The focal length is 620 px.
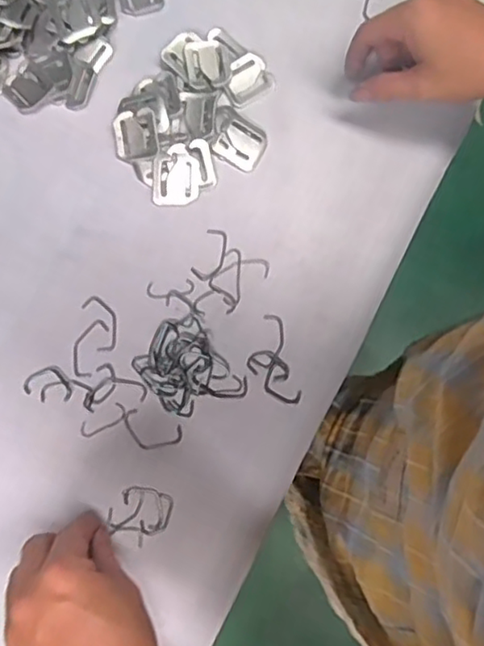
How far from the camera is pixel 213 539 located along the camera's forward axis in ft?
1.432

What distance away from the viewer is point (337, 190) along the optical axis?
477 millimetres

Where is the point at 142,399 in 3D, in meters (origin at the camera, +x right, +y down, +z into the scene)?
(-0.072, 0.054, 0.449)

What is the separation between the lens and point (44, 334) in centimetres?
45.1

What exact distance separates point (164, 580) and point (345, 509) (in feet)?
0.424

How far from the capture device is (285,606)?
1.133 m

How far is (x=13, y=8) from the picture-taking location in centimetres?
46.1

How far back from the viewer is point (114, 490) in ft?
1.438

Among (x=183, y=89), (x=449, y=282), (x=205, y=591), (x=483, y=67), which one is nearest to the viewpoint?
(x=483, y=67)

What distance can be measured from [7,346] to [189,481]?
163 mm

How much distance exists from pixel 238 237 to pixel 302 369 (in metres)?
0.108

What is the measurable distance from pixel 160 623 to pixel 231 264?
0.807 ft

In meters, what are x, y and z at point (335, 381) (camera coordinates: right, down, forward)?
(0.066, 0.040, 0.453)

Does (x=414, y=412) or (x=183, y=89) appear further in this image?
(x=183, y=89)

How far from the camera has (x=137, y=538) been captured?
43.4 centimetres

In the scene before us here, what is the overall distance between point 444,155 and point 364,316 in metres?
0.143

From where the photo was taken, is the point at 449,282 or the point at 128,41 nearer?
the point at 128,41

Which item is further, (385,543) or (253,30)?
(253,30)

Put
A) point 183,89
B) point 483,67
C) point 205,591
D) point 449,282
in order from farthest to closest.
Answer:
point 449,282 → point 183,89 → point 205,591 → point 483,67

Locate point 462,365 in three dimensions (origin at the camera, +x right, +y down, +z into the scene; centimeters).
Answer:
(12.1, 2.2, 35.7)

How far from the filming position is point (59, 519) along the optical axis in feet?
1.416

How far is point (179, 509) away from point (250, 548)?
0.054 m

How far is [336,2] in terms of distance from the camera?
502 mm
